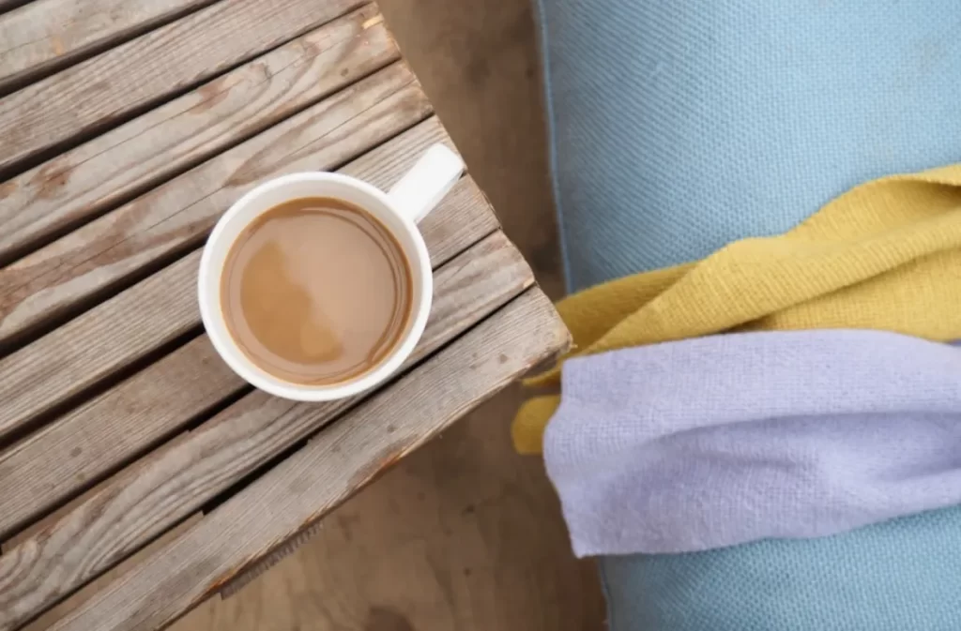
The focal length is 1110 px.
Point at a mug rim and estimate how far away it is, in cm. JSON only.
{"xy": [263, 375], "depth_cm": 41.9}
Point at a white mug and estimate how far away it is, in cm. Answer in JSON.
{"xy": [355, 194], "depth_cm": 43.8}
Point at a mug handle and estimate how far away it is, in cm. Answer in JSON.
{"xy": [427, 182], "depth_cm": 43.1}
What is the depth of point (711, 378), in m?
0.506
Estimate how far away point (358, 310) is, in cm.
44.6
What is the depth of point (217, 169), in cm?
48.3
